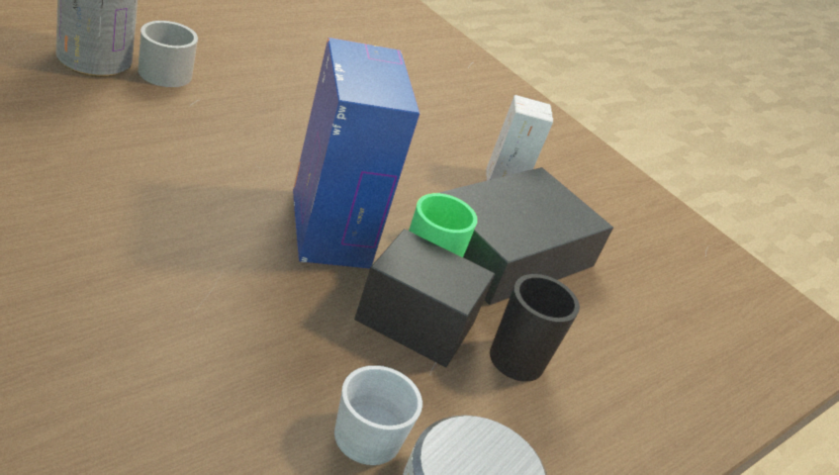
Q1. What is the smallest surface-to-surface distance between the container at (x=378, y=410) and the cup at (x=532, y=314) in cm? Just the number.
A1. 9.7

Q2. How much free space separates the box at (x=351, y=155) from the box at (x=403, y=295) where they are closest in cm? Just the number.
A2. 1.6

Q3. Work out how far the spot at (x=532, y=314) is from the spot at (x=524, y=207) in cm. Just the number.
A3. 15.6

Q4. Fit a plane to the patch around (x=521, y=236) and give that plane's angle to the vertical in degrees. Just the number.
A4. 90

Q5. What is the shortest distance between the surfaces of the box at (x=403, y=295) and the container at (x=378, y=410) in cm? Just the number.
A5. 6.4

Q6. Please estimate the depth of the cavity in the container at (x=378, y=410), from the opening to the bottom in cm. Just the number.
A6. 3.1

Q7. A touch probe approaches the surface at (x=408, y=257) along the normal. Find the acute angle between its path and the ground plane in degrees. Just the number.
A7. 90

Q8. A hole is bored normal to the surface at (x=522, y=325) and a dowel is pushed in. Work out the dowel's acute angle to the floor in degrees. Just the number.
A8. 2

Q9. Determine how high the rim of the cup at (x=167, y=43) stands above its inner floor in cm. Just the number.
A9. 3.3

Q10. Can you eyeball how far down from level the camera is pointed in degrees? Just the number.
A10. 36

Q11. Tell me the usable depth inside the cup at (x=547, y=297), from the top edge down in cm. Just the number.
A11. 6.1

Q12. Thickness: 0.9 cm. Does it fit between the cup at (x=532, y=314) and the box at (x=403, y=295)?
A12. Yep

